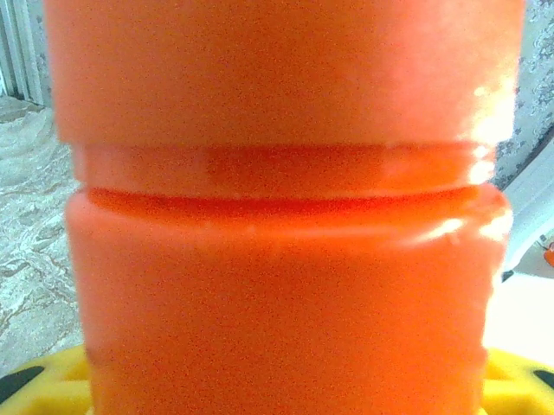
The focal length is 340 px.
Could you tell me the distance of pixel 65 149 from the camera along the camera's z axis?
1.796 feet

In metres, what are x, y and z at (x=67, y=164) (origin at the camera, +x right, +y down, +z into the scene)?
(-0.334, -0.068, 0.525)

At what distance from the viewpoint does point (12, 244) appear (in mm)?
403

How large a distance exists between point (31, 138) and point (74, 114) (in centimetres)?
62.4

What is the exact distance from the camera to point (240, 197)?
1.82 inches

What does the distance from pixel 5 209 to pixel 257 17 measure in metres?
0.530

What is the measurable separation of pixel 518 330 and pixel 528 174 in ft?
1.071

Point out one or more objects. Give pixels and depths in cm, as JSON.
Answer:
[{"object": "pill bottle", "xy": [277, 303], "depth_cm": 4.5}]

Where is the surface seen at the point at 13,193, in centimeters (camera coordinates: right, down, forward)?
(-36.3, -2.0, 45.5)

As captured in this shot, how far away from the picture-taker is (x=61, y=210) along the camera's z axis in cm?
45.9

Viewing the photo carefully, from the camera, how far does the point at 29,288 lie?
37.2 cm

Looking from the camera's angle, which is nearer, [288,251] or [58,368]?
[288,251]

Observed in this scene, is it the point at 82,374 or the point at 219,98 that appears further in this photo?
the point at 82,374

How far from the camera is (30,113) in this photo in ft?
1.922

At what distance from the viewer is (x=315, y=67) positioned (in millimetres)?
41

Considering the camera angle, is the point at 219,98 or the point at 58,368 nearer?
the point at 219,98

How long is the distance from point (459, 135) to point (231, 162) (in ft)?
0.104

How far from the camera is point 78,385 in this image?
6.1 centimetres
